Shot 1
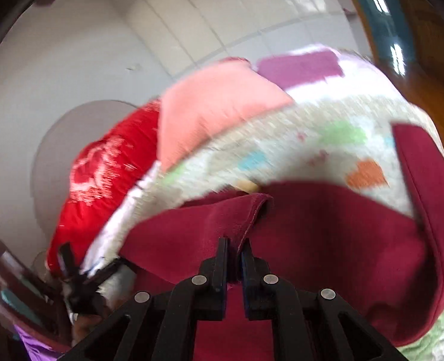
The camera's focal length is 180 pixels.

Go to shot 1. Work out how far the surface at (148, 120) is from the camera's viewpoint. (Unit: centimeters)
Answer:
67.3 cm.
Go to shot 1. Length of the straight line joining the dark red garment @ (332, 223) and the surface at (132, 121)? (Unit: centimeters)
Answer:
79.8 cm.
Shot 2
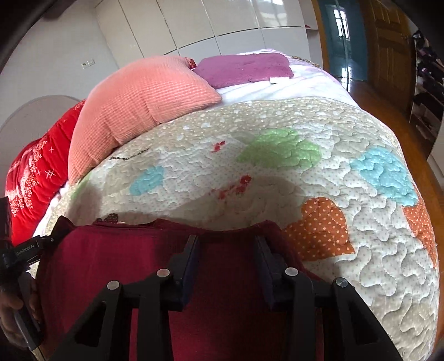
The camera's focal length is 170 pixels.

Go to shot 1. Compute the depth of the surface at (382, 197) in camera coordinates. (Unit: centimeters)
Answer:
15.7 cm.
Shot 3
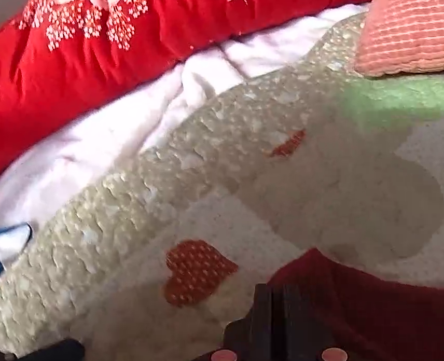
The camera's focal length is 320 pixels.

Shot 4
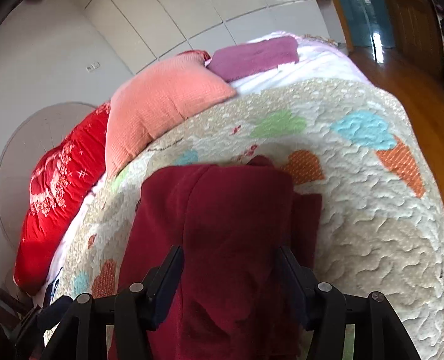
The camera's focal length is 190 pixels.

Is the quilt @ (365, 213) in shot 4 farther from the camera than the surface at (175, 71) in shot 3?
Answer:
No.
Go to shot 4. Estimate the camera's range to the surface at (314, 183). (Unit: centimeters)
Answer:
19.0 cm.
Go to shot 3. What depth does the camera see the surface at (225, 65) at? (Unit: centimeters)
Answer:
34.6 cm.
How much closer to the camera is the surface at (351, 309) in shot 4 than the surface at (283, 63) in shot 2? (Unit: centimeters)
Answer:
32.2 cm.
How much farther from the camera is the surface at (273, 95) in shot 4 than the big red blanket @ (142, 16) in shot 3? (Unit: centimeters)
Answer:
5.5 cm.
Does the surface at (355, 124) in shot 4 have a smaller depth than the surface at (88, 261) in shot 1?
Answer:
Yes.
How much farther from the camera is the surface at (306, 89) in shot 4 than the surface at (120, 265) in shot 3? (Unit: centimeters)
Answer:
12.1 cm.
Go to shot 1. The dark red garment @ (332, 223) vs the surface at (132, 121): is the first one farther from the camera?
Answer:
No.
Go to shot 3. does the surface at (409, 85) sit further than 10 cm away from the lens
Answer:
Yes.
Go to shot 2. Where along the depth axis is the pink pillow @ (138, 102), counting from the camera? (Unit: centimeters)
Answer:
26.6 cm.
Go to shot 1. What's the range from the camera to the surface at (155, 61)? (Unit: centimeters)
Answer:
185.4 cm.
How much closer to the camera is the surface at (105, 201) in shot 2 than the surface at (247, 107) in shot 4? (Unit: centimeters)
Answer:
14.2 cm.
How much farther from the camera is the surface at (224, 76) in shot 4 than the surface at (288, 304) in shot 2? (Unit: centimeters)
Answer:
49.1 cm.
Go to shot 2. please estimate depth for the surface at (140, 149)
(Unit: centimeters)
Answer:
28.8 cm.
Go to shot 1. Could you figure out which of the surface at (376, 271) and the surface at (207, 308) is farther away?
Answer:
The surface at (376, 271).
